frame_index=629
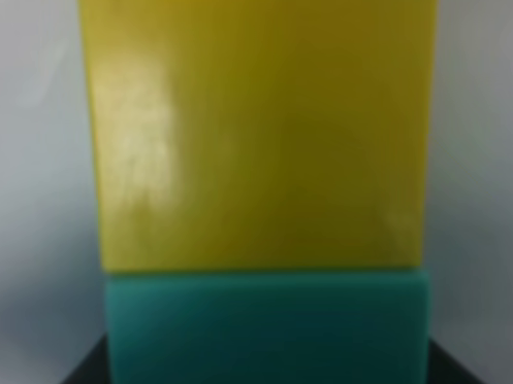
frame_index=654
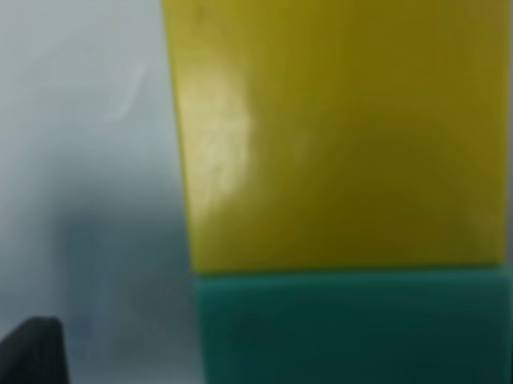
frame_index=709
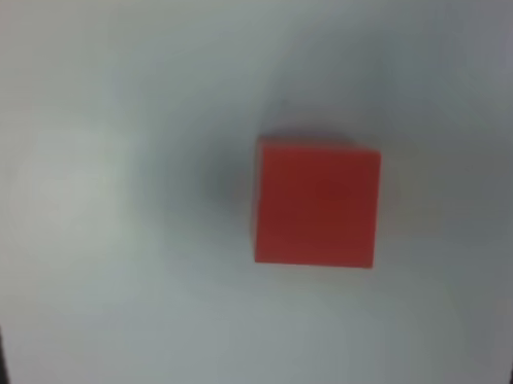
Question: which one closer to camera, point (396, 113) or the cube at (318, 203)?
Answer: The cube at (318, 203)

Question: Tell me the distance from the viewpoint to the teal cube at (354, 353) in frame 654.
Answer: 9.0 cm

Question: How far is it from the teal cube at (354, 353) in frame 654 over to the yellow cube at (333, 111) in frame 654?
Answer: 3.5 cm

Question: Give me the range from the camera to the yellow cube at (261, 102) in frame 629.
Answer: 7.8 cm

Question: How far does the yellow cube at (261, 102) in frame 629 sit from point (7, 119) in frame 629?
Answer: 4.8 cm

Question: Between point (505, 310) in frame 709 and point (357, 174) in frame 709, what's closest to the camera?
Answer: Point (357, 174) in frame 709

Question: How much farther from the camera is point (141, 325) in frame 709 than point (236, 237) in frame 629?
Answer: 15.3 cm

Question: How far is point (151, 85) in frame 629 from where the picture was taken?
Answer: 7.8 cm

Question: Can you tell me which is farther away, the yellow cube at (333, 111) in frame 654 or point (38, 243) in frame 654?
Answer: Point (38, 243) in frame 654

